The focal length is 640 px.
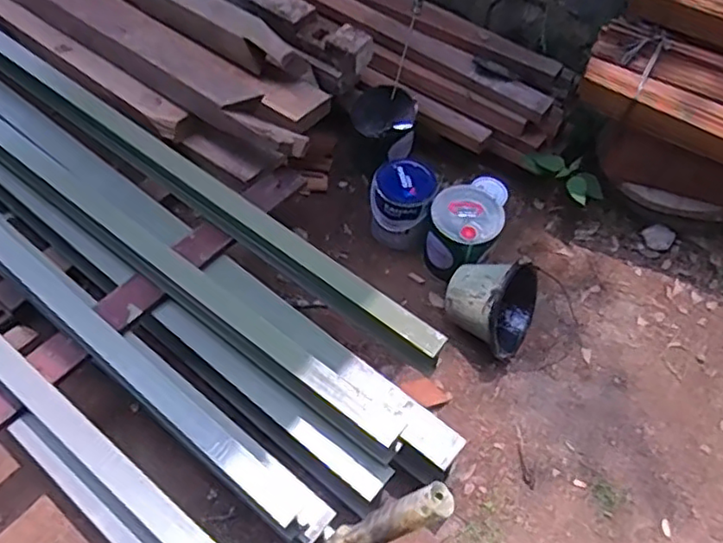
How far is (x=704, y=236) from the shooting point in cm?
183.8

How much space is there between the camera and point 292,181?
1.643 meters

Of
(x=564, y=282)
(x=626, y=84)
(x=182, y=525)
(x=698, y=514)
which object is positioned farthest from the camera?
(x=564, y=282)

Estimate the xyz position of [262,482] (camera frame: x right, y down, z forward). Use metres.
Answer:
(-0.175, 0.373, 1.154)

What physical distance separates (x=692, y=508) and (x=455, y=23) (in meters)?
1.461

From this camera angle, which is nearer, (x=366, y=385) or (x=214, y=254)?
(x=366, y=385)

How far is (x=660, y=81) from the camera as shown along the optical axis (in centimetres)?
158.9

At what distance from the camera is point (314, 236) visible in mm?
1848

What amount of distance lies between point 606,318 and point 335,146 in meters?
0.945

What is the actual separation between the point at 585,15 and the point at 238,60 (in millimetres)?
1076

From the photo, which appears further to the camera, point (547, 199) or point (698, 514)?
point (547, 199)

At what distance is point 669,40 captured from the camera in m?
1.609

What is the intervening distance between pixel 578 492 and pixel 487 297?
1.597 feet

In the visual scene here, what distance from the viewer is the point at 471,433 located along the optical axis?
149.4 cm

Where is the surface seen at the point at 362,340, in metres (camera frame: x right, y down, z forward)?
(0.003, 0.173, 1.621)

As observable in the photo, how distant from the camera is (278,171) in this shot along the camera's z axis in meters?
1.669

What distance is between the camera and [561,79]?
187.6 cm

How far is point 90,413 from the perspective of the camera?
1537 millimetres

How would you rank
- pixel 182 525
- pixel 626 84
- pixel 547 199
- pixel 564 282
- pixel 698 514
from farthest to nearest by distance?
pixel 547 199 → pixel 564 282 → pixel 626 84 → pixel 698 514 → pixel 182 525

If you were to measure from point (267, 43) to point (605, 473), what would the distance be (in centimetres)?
137.0

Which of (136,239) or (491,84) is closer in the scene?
(136,239)

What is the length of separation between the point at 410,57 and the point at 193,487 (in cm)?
129.3

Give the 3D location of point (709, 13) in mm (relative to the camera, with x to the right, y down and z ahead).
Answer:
(886, -657, 1585)
